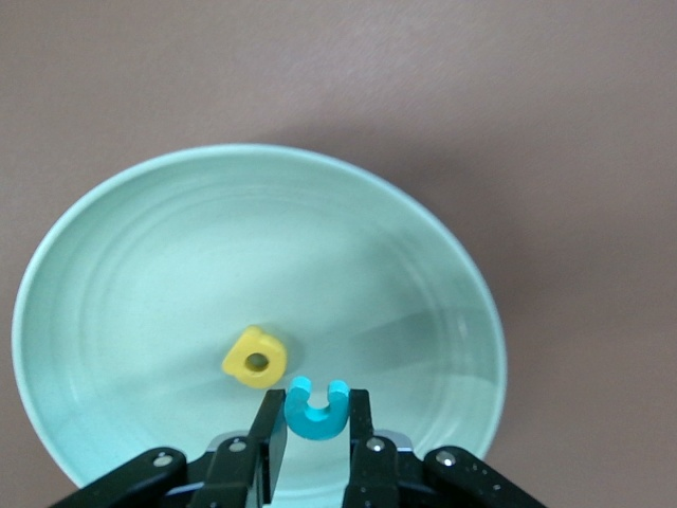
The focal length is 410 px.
What's the spatial distance between pixel (614, 20) and pixel (184, 187), in centimetres? Digits only.
16.6
Checking: how far is pixel (486, 147) from pixel (187, 170), in centimetres? Digits only.
11.2
Check whether the distance from the camera to pixel (486, 147) is below 7cm.
No.
From the camera, how far is pixel (184, 187), in centimetres? Digits only.
15.1
